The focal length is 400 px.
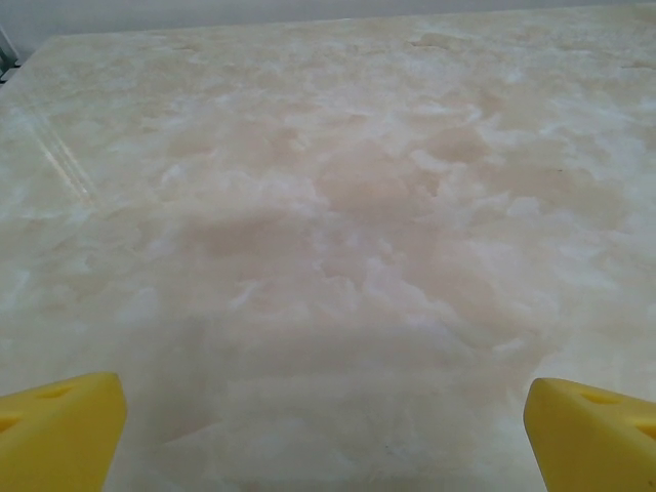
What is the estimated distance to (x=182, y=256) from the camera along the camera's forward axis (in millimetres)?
206

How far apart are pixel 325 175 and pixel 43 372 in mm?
169

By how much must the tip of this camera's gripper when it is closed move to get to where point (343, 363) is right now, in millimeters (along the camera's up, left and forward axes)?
(-12, -8, 72)

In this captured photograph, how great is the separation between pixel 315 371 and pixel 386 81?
23.1cm

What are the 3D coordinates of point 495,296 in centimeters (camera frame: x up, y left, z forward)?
(-2.1, -7.9, 18.1)

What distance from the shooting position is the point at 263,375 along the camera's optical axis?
0.538 ft

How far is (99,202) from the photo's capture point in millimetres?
236

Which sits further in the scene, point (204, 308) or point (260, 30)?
point (260, 30)

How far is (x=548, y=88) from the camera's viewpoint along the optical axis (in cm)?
28.6

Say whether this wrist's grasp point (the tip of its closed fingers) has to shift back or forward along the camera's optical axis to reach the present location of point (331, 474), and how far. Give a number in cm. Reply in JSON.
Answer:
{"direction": "forward", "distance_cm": 4.6}

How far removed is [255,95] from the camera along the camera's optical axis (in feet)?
0.99

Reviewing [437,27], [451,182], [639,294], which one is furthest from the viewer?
[437,27]

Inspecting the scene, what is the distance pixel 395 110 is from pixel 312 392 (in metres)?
0.20

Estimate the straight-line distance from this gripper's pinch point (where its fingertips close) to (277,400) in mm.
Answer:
71

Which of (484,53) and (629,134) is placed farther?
(484,53)

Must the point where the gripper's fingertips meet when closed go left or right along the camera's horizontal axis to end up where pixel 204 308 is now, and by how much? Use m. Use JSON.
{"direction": "left", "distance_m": 0.055}

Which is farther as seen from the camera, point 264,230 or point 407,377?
point 264,230

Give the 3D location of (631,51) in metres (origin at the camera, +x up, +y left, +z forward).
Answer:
(0.155, -0.244, 0.313)

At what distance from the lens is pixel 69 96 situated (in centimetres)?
31.5

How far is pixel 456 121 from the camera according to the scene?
0.27m

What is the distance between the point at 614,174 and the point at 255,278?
209mm

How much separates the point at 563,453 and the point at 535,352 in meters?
0.09

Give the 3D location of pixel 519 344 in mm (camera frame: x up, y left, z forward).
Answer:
(-40, -82, 166)

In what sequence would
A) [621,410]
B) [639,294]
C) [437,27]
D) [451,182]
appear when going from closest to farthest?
[621,410] < [639,294] < [451,182] < [437,27]

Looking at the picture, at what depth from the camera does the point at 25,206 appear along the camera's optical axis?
23.7 centimetres

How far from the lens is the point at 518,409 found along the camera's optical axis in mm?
150

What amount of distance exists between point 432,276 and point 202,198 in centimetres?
13.5
